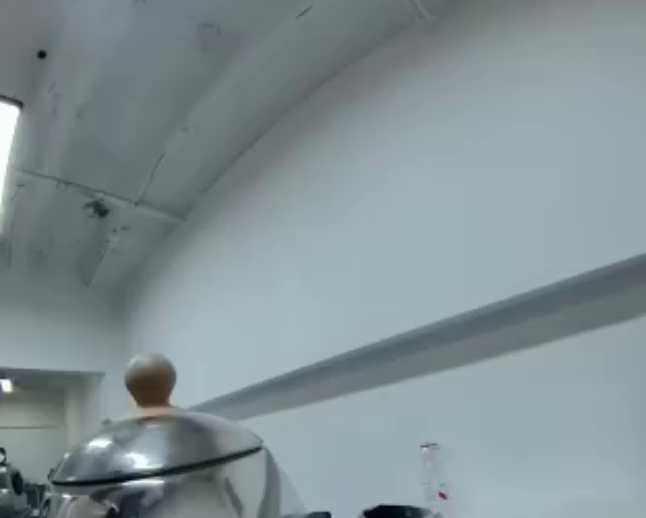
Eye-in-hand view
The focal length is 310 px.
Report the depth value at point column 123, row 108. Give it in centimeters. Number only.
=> 181.7
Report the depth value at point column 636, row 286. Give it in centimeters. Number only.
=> 74.8
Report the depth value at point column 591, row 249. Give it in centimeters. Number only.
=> 77.3
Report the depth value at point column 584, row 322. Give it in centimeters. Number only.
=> 82.2
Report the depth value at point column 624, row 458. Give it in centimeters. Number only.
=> 57.3
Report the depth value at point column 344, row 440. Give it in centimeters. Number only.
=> 123.8
